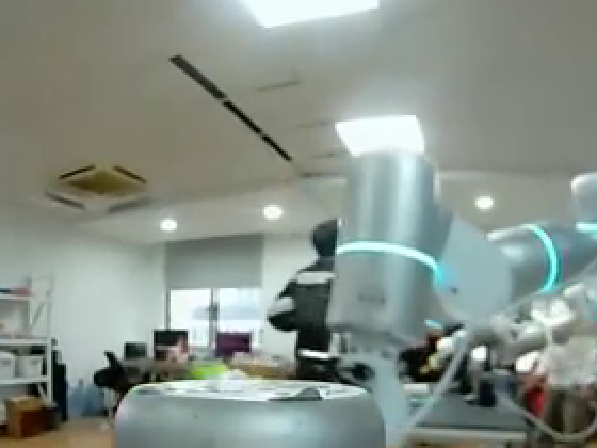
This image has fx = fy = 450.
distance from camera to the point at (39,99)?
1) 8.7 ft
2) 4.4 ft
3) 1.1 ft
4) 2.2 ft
1) 8.7 ft
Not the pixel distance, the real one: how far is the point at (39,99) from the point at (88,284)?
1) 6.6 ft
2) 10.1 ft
2) 10.1 ft
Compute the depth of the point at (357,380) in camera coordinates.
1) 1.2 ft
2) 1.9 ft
1) 1.2 ft
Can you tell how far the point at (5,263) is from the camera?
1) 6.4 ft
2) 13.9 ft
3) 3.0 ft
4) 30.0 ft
2) 13.9 ft
